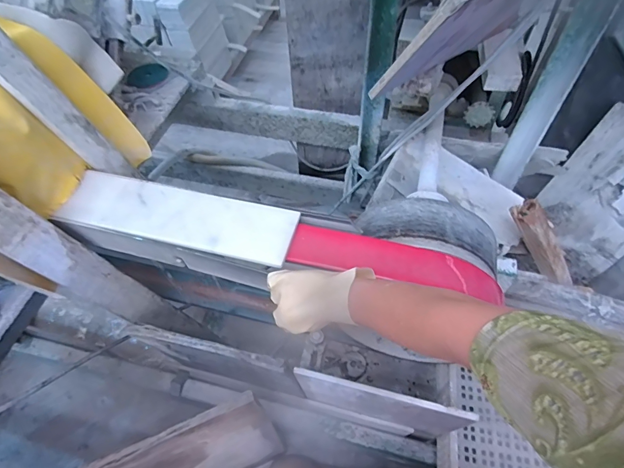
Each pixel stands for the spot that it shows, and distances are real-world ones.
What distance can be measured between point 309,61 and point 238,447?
3.742 feet

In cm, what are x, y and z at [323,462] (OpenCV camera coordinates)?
(3.3, 64.1, 107.6)

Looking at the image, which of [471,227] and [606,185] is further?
[606,185]

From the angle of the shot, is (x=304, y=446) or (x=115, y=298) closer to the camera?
(x=115, y=298)

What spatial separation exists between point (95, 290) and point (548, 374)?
65.9 centimetres

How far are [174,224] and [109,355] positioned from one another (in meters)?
0.733

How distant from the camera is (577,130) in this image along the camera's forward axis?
4.188ft

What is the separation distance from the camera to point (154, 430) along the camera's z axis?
45.63 inches

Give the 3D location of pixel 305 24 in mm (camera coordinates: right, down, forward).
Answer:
(-20, -642, 1174)

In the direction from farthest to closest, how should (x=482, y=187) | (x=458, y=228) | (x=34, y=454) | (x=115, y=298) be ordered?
(x=34, y=454) → (x=482, y=187) → (x=115, y=298) → (x=458, y=228)

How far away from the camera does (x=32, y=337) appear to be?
1.108m

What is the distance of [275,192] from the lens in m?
1.527

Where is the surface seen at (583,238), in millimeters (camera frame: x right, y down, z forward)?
(886, 15, 1250)

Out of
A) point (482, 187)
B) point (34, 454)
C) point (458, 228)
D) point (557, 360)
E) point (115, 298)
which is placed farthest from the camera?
point (34, 454)

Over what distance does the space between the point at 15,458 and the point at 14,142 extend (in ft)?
3.496

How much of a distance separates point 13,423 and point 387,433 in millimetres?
1140

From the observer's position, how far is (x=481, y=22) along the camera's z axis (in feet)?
2.241

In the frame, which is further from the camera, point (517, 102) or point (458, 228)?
point (517, 102)

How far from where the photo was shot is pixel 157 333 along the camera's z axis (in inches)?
26.63

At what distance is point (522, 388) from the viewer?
24.1cm

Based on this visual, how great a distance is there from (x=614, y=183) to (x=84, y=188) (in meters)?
1.391

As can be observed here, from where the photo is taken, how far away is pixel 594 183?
1197 millimetres

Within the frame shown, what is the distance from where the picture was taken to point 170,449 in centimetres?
61.7
